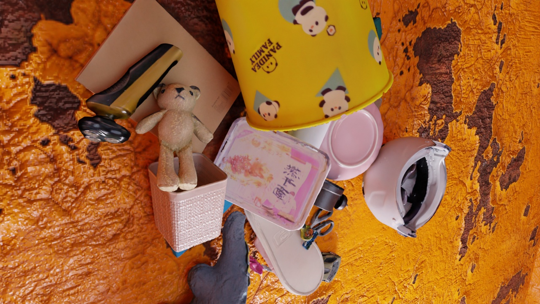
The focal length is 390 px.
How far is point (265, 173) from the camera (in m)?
0.60
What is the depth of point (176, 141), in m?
0.48
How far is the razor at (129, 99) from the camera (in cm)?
49.8
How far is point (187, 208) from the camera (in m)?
0.53
